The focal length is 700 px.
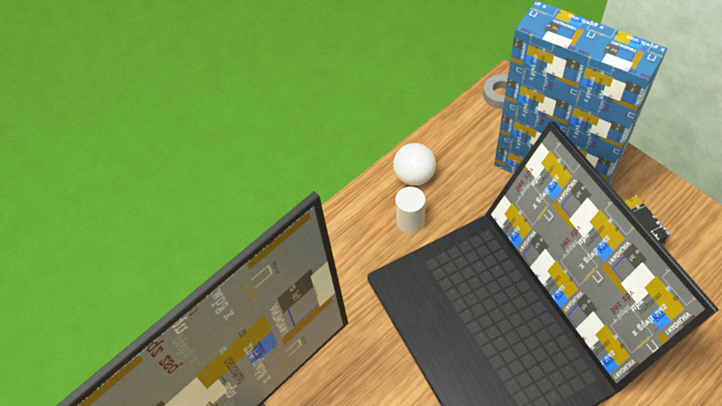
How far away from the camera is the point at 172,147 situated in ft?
7.187

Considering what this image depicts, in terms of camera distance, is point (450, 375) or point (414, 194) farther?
point (414, 194)

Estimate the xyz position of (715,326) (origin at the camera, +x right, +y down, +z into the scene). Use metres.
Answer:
(0.490, 0.171, 0.967)

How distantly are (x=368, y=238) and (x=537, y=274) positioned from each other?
0.257 metres

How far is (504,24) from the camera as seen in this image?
2368mm

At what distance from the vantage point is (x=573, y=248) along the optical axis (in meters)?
0.941

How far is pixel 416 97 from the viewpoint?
222.7 centimetres

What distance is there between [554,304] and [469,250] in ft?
0.474

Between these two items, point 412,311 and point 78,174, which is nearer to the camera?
point 412,311

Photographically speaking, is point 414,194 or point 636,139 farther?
point 636,139

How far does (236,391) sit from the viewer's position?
781 millimetres

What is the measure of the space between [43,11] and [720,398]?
98.92 inches

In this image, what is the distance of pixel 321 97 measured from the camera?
225.6 cm

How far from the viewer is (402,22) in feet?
7.901

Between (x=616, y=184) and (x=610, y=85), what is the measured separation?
10.99 inches

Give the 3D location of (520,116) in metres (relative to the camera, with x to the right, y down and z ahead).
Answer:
(0.228, -0.124, 1.003)

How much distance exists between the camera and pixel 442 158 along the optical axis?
1148mm

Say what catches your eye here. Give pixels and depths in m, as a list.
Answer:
- laptop [541,292]: 0.998 m
- cylinder [410,209]: 1.024 m
- box [574,87]: 0.898 m
- ball [414,163]: 1.072 m
